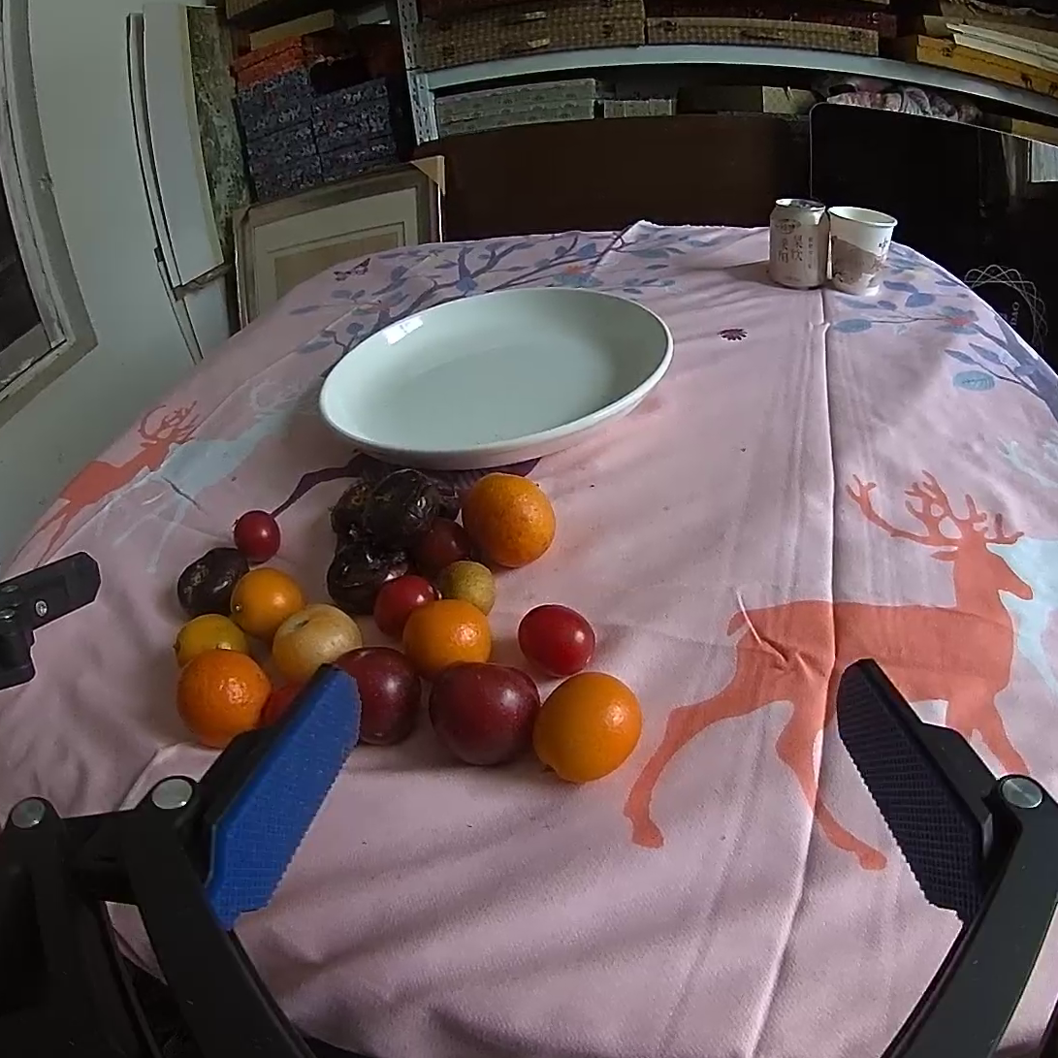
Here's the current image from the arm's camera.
Operator: Suppose a laser rangefinder on the camera measures both. Which reflection returns sooner, the paper cup or the plum?
Robot: The plum.
Operator: If you reflected this image in a mirror held along its side edge, would the reflection show the paper cup to the left or right of the plum?
Robot: Left.
Operator: To give the larger orange at [507, 517] more sideways clearance from the paper cup, which way should the larger orange at [507, 517] be slid in the image, left or right?
Robot: Left.
